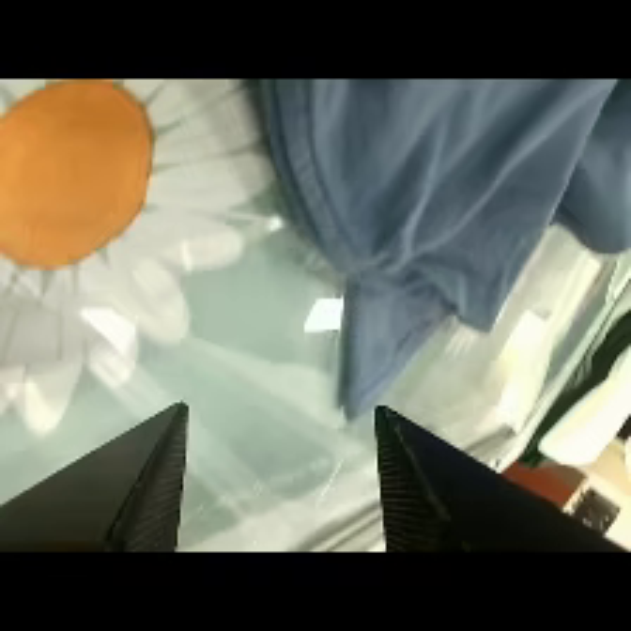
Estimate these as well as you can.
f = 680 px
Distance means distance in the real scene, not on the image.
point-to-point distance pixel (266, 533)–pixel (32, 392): 7.7 in.
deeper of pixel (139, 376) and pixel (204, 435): Pixel (204, 435).
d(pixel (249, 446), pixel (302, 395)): 1.2 in.
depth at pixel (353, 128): 7.7 in.
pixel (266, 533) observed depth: 12.9 in.
